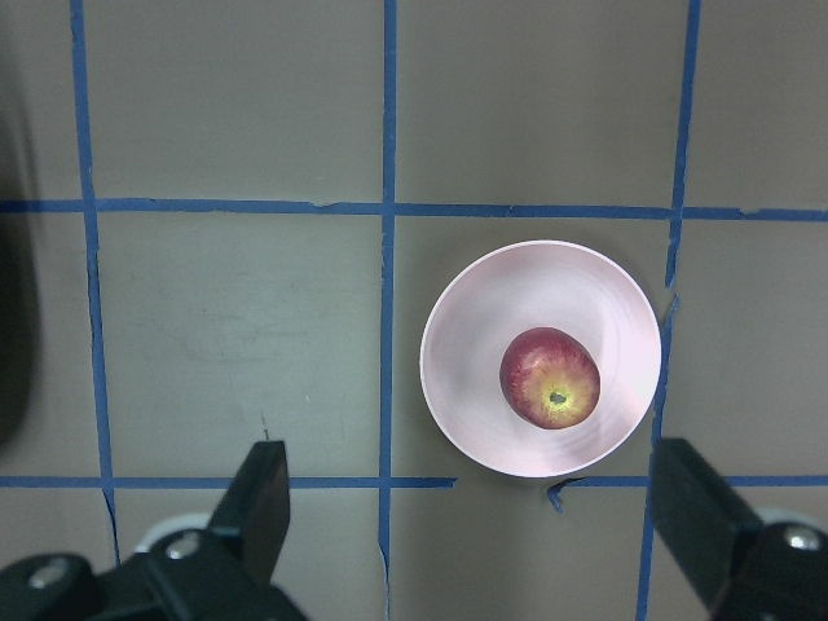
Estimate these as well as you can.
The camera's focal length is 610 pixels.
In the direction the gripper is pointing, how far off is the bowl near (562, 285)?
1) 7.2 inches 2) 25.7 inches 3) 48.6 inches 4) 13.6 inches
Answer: 4
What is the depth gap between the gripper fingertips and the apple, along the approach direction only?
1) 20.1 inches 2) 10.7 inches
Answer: 2
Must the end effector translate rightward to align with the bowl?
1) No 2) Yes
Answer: 2
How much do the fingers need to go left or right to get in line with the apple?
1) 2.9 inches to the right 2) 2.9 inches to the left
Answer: 1
